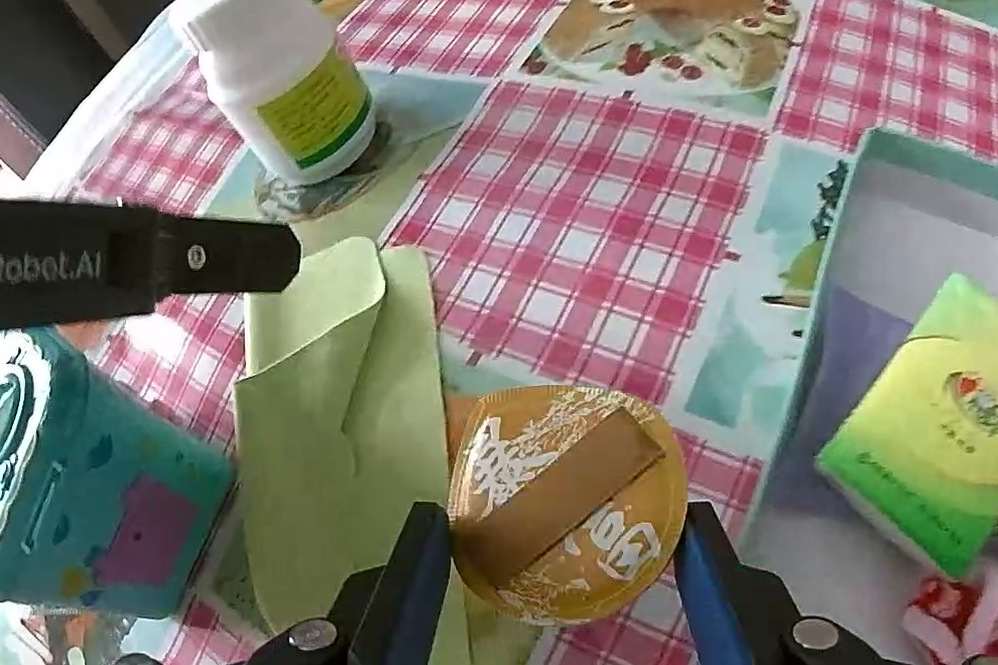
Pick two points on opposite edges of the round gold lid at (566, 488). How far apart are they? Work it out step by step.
Actual span ~ 4.7 cm
Endpoints: (566, 385), (566, 625)
Span in the image = 625 - 385 = 240 px
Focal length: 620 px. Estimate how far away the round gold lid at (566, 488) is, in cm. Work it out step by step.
Distance = focal length * actual span / span in the image = 620 * 4.7 / 240 = 12.1 cm
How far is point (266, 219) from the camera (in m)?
0.256
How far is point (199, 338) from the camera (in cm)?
23.3
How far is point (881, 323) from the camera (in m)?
0.159
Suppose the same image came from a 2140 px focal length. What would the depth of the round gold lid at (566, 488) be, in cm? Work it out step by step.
Distance = focal length * actual span / span in the image = 2140 * 4.7 / 240 = 41.9 cm
